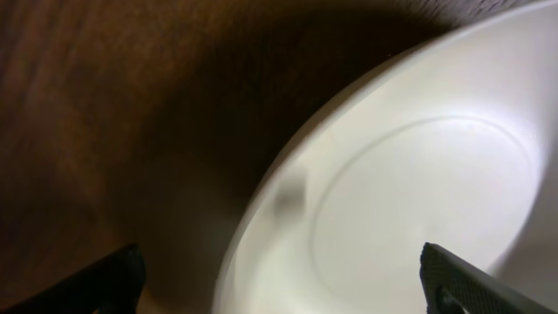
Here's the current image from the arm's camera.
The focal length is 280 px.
* **finger-to-large white bowl at 419,175 gap (mm):** 78
